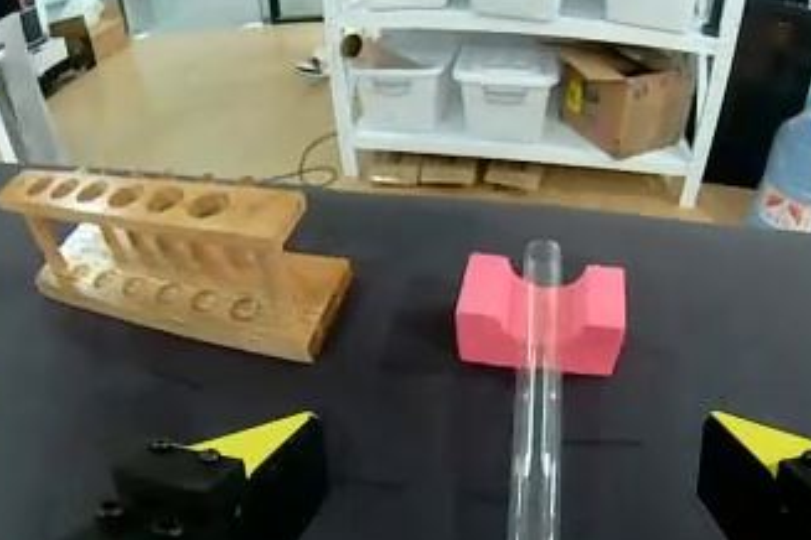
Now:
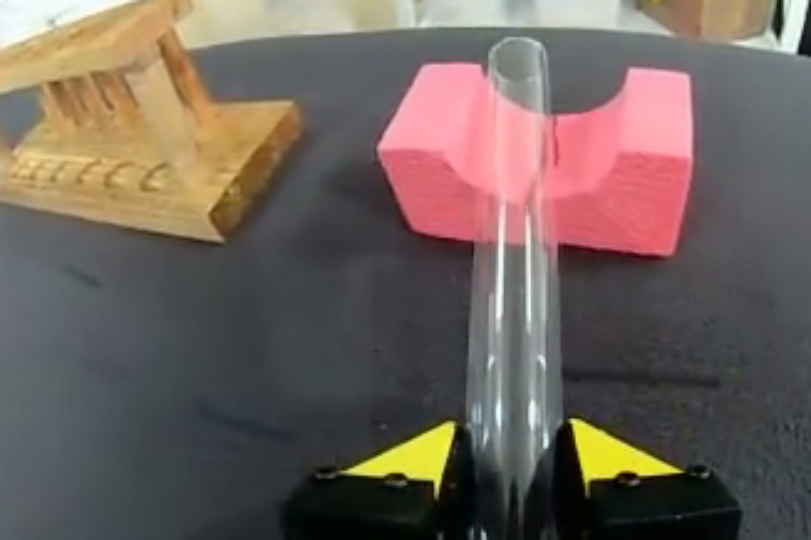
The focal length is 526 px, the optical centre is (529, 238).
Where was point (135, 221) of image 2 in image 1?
[227, 342]
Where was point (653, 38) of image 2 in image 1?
[594, 213]
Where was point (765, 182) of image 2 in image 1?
[669, 323]
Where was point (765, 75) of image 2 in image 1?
[672, 241]
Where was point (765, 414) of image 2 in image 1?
[670, 460]
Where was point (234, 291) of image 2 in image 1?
[333, 399]
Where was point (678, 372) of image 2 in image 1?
[620, 439]
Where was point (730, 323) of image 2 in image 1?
[648, 411]
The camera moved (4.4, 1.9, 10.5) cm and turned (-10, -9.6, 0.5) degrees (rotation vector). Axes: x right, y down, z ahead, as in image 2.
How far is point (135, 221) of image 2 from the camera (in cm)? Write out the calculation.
In image 1: (227, 342)
Lens distortion: too large to triangulate
Estimated depth ≈ 17.3 cm
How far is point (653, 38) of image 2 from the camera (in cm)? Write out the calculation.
In image 1: (594, 213)
Lens distortion: too large to triangulate
Estimated depth ≈ 24.4 cm
